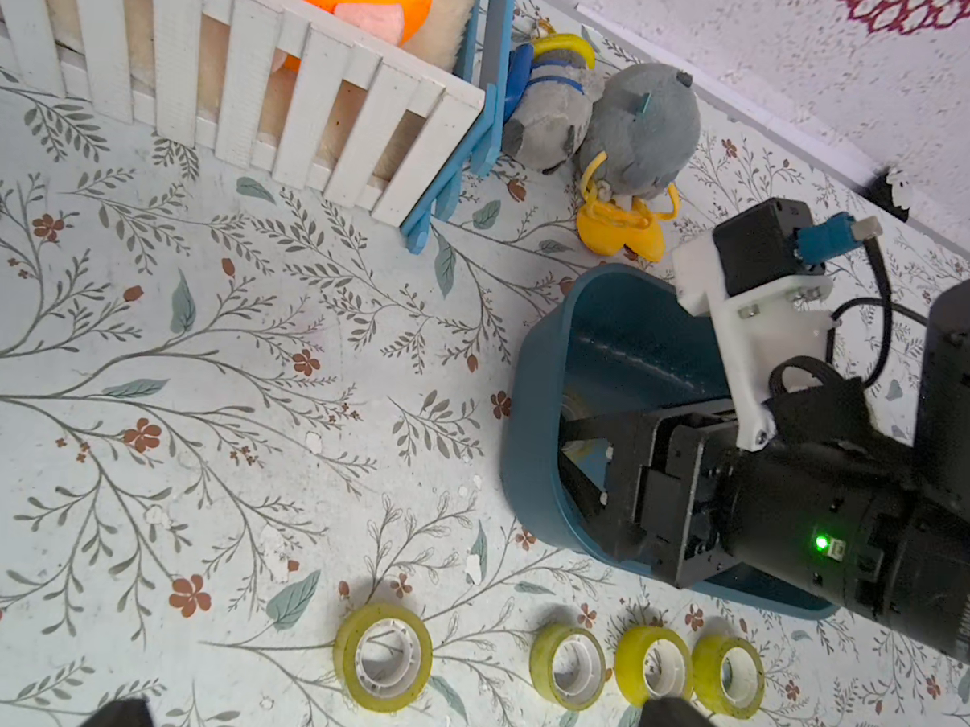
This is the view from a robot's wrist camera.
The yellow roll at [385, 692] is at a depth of 11 inches.
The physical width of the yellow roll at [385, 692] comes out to 2 inches.
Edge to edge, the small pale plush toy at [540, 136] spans 2 inches.
